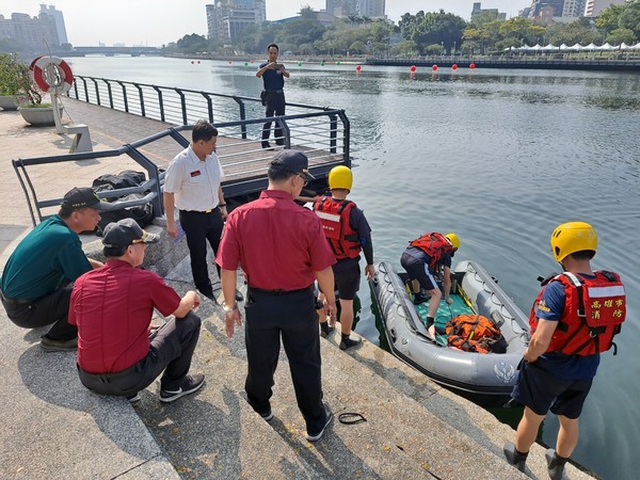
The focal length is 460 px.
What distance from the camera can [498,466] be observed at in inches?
122

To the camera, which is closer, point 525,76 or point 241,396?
point 241,396

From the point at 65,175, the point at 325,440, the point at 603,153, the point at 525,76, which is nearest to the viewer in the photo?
the point at 325,440

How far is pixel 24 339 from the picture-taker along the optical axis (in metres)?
4.02

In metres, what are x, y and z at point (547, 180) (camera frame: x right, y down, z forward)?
(8.00, -2.08, 16.27)

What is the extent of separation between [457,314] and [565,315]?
13.9 ft

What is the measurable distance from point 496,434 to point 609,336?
1596 mm

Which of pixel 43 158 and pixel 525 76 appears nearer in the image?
pixel 43 158

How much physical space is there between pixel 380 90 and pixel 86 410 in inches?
1909

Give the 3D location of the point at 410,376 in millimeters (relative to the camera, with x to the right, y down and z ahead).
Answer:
(914, 1380, 4695)

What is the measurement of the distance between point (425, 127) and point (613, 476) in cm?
2407

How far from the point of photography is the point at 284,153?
9.61ft

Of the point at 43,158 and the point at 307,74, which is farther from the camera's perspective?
the point at 307,74

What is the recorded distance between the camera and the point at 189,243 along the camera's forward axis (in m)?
5.17

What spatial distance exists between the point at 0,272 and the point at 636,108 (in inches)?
1503

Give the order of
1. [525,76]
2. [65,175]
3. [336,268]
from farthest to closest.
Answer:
[525,76] → [65,175] → [336,268]

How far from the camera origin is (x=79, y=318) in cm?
290

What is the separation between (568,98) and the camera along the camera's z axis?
37.8 metres

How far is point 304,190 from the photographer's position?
9.59m

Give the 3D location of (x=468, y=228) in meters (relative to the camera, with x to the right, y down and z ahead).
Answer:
(3.91, -0.29, 12.16)

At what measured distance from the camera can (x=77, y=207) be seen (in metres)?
3.61

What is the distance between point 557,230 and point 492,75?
73474mm

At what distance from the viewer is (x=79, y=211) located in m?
3.63
